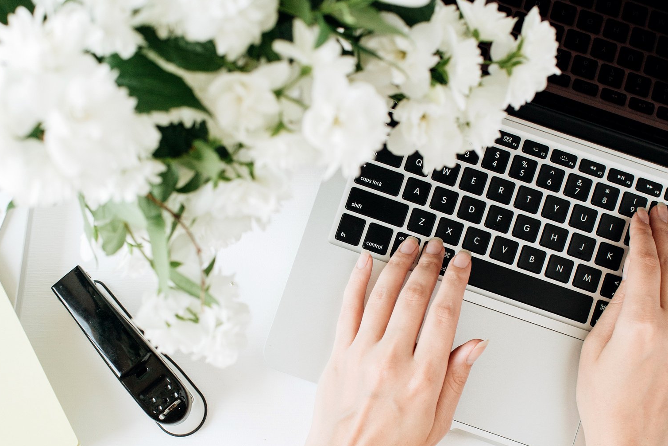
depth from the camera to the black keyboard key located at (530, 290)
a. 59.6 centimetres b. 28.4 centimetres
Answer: a
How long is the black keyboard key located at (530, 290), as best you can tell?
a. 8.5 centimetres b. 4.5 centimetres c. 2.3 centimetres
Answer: a
